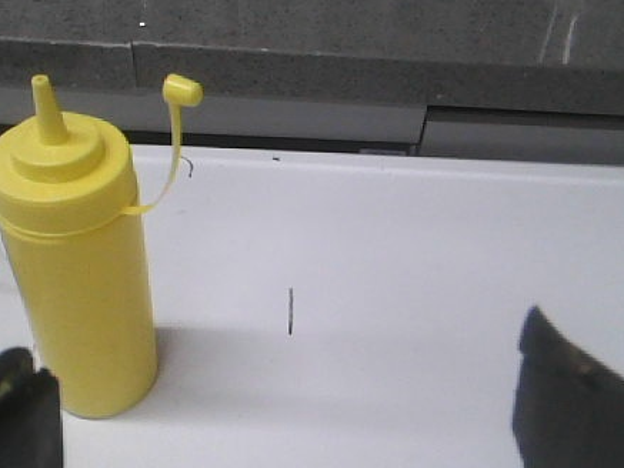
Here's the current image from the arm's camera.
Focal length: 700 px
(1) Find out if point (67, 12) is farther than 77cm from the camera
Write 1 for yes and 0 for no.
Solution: 0
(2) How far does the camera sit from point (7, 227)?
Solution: ~29.0cm.
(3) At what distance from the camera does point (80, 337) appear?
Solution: ~33.6cm.
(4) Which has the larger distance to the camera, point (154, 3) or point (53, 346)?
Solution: Point (154, 3).
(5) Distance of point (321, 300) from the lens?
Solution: ~46.3cm.
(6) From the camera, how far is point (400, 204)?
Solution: ~53.6cm.
